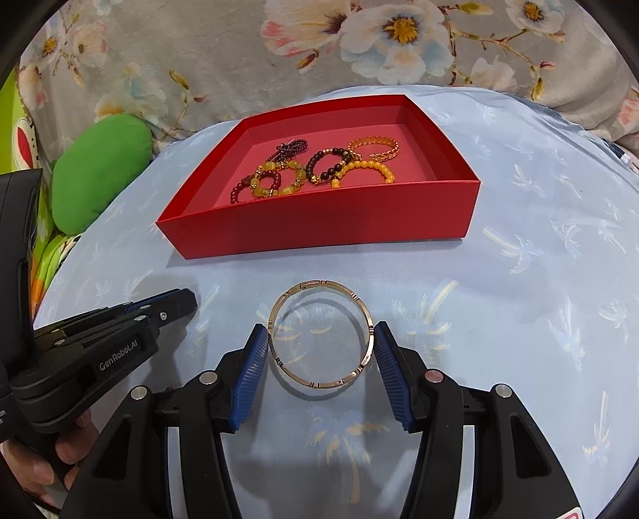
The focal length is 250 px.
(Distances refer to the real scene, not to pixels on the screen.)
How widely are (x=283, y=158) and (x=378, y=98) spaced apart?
15.8 cm

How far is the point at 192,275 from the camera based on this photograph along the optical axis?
0.189 m

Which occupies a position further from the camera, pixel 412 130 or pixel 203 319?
pixel 412 130

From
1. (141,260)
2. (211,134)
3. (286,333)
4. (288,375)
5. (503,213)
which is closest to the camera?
(288,375)

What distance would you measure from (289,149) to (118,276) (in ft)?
0.844

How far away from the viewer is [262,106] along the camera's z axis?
455 millimetres

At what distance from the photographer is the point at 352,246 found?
6.81 inches

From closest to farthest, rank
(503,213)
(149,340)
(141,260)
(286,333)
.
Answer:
(149,340), (286,333), (503,213), (141,260)

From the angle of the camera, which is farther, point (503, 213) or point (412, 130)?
point (412, 130)

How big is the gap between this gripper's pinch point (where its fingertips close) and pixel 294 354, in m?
0.022

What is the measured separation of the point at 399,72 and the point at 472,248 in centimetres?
43.4

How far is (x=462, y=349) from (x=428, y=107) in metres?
0.348

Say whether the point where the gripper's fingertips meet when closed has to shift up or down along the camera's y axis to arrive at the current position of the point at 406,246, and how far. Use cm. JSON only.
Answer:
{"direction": "up", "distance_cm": 5.2}

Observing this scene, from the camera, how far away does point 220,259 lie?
0.631 feet

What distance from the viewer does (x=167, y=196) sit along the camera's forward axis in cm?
29.8

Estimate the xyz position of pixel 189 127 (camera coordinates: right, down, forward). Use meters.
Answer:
(-0.333, -0.356, 0.484)

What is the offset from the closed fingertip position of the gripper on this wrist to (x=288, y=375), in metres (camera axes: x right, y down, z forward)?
(-0.018, 0.020, -0.007)

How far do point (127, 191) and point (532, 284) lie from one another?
0.609 metres

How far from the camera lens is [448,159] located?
0.166 metres

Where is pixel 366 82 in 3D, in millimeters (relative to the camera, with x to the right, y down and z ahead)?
(92, -380, 393)

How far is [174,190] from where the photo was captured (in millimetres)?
302

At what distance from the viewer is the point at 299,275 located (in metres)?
0.167

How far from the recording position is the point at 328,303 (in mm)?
150

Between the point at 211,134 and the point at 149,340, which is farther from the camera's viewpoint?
the point at 211,134

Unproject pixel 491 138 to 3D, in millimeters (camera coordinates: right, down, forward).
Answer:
(234, -179, 246)

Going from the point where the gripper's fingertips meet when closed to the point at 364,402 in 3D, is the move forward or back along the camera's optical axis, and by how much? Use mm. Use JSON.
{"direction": "back", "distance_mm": 18}

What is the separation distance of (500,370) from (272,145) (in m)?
0.363
